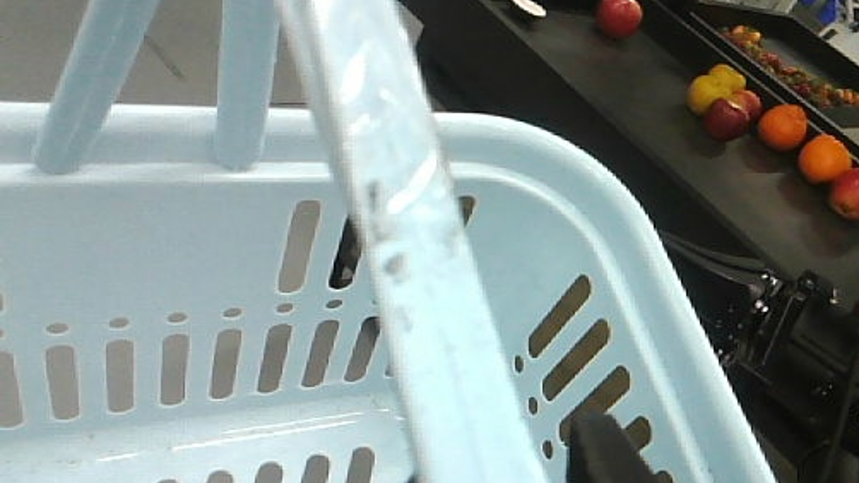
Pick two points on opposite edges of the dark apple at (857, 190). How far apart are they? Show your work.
Actual size: about 9.3 cm
Edge pixels: (857, 168), (857, 220)
Size in the image = 220 - 168 = 52 px
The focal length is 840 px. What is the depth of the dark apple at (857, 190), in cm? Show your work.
Depth = focal length * actual size / size in the image = 840 * 9.3 / 52 = 150.2 cm
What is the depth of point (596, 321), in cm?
25.3
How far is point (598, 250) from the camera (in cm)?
25.3
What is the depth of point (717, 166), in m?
1.450
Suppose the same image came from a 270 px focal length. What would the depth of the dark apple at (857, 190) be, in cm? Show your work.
Depth = focal length * actual size / size in the image = 270 * 9.3 / 52 = 48.3 cm
